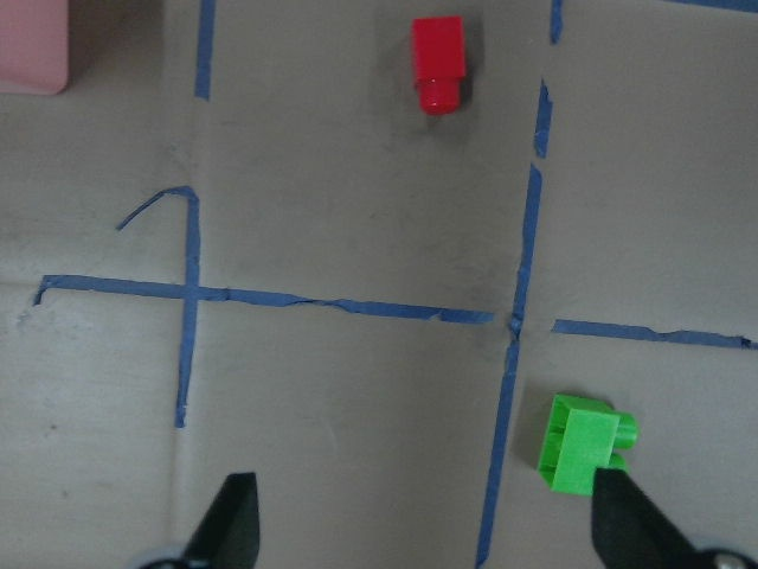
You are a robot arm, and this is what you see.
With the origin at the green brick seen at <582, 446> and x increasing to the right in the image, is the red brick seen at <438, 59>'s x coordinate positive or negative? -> negative
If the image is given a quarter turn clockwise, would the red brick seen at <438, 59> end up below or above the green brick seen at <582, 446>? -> above
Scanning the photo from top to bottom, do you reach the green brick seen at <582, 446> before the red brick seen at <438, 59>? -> no
